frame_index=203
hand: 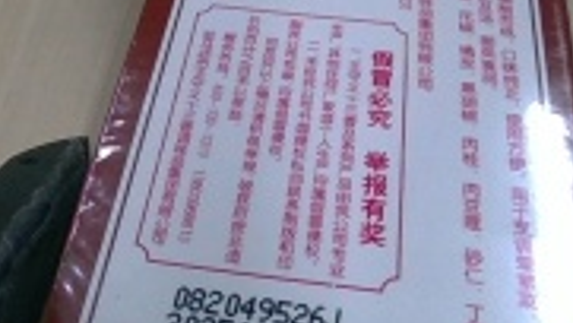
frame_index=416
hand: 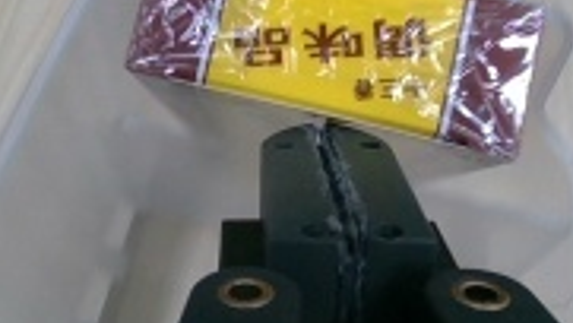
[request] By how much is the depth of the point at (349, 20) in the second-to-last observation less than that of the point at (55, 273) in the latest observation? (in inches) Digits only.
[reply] 3.9
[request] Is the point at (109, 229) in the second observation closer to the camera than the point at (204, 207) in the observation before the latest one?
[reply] no
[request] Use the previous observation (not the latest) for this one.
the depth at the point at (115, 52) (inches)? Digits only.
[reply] 7.5
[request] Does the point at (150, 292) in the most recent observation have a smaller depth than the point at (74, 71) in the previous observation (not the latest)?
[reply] no
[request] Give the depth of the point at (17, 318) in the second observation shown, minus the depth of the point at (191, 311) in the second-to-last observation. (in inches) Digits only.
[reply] 4.0
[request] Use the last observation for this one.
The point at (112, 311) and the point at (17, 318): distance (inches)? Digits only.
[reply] 2.1
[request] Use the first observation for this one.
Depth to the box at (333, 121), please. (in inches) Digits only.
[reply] 3.2
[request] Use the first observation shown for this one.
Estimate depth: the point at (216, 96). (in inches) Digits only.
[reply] 3.3
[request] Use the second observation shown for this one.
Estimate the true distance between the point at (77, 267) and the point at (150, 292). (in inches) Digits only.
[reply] 1.1
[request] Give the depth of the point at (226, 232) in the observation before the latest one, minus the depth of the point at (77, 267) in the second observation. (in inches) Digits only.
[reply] -5.2
